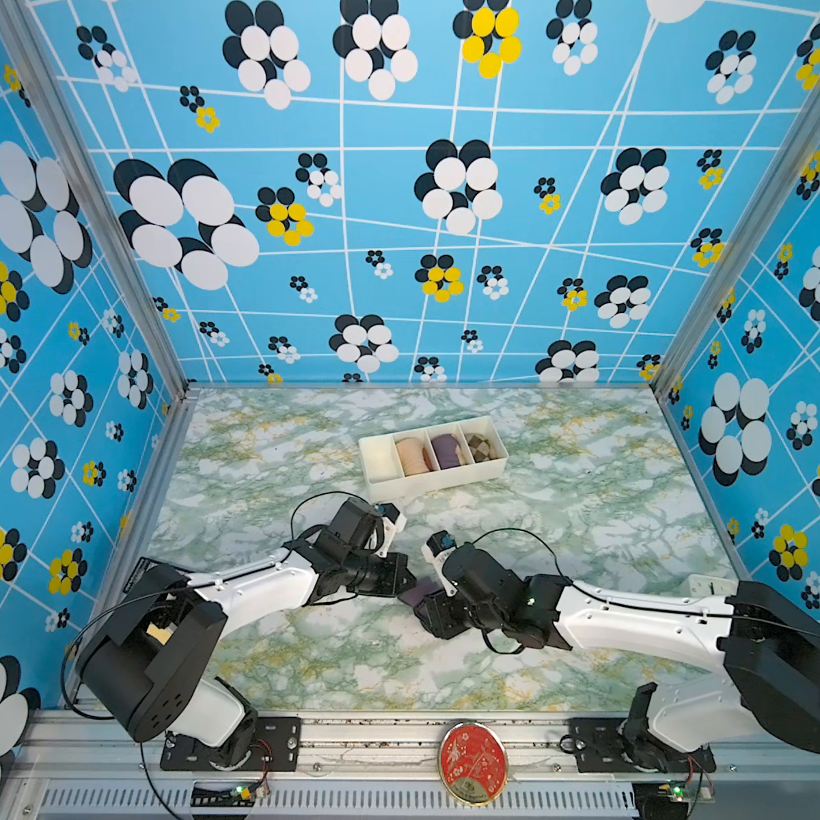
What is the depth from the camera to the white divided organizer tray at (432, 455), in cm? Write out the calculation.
Physical size ~ 13.4 cm
Edges: (425, 425), (440, 485)
Size in pixels = sqrt((440 - 425)**2 + (485 - 425)**2) = 62 px
Focal length ~ 500 px
Depth = focal length * physical size / size in pixels = 500 * 13.4 / 62 = 108.1 cm
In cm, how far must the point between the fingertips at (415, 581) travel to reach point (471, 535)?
17.0
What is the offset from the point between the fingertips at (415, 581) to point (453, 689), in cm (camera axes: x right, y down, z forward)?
5.8, 15.6, -5.8
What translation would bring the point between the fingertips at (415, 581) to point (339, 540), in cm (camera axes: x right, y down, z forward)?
-11.5, -10.3, -15.7
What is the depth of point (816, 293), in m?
0.815
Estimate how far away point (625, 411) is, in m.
1.171
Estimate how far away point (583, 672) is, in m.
0.820
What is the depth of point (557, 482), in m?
1.052
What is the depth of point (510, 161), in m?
0.877
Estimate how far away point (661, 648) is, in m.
0.506
